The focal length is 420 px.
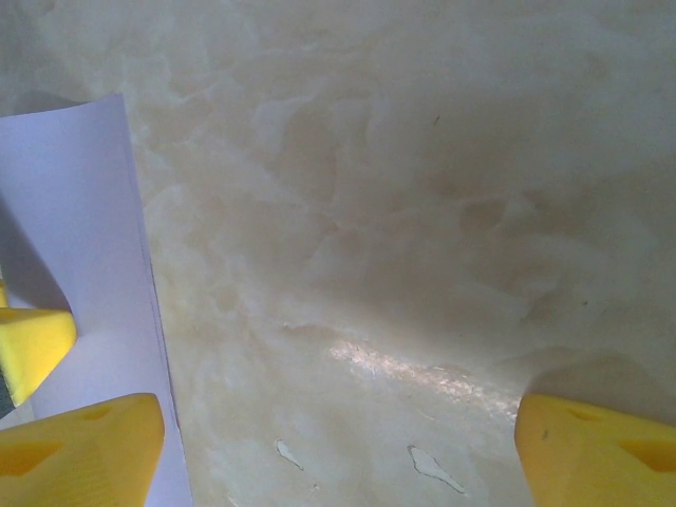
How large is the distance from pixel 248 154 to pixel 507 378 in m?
0.093

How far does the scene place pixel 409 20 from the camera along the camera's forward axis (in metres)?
0.092

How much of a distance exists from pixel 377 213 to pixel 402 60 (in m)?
0.036

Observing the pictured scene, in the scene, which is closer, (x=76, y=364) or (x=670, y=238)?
(x=670, y=238)

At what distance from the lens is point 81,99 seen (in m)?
0.170

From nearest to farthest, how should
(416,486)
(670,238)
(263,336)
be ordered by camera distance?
1. (670,238)
2. (416,486)
3. (263,336)

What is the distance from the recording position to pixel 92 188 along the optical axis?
0.178 metres

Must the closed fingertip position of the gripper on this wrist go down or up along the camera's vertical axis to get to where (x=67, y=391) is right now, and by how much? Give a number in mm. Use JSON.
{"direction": "down", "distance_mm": 39}

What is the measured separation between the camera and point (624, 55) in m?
0.072

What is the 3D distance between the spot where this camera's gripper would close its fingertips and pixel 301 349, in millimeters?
37

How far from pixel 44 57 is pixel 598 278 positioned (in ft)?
0.739

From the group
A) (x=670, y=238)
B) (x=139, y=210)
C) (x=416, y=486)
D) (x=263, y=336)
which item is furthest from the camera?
(x=139, y=210)

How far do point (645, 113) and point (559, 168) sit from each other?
0.016m

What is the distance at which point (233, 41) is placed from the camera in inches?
4.74

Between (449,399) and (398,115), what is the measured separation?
0.070 m

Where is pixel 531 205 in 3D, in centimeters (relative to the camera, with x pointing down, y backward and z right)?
(-1.1, -8.5, 4.0)

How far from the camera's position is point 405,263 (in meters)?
0.103

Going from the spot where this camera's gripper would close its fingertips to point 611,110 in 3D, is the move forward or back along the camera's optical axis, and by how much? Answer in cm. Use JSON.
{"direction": "back", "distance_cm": 1.8}

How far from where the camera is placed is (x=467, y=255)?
9.4 centimetres

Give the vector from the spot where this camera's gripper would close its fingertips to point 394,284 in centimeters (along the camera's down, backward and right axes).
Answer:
(-2.9, -1.2, 1.4)

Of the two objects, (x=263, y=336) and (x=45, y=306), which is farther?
(x=45, y=306)

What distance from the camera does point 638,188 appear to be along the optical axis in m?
0.075

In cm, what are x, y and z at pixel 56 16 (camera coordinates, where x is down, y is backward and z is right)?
(-10.0, -16.9, -11.6)

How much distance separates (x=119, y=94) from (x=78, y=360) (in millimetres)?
142

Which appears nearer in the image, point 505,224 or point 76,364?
point 505,224

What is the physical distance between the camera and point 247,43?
0.118 meters

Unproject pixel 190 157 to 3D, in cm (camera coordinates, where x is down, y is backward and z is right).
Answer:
(-3.4, -14.0, -5.0)
